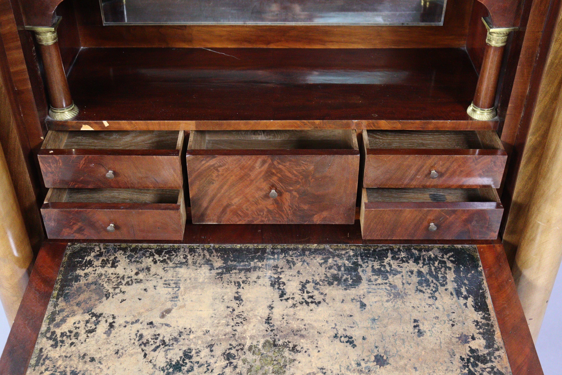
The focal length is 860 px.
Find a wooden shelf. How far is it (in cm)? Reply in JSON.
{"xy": [271, 88], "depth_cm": 159.8}
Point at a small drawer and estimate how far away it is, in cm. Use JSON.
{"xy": [272, 177], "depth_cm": 150.8}
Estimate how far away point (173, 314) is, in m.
1.422
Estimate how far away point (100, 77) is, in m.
1.641
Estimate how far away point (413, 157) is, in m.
1.485
